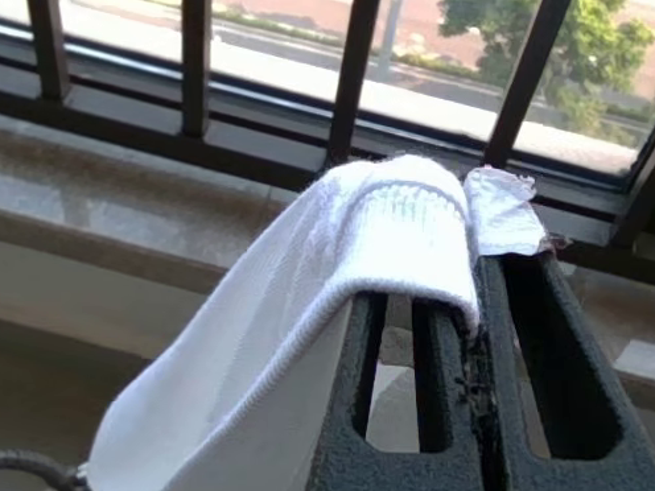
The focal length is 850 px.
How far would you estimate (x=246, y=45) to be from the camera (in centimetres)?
74.5

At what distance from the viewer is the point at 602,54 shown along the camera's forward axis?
681 mm

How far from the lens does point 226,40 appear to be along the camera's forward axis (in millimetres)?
743

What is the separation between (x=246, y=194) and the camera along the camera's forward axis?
795 millimetres

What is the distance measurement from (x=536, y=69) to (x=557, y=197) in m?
0.168

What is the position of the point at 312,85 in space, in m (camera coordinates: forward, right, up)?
(0.768, -0.013, 0.144)

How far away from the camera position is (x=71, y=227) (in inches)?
29.70

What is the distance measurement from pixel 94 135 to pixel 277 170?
0.547 feet

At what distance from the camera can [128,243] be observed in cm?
75.1

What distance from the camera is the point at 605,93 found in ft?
2.332

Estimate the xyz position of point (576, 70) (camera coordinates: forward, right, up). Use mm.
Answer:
(697, 207, 146)

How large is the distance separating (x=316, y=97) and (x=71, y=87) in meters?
0.219

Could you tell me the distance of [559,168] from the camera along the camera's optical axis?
78.0 cm

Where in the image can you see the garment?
[268,367]

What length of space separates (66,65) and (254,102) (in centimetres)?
16.4
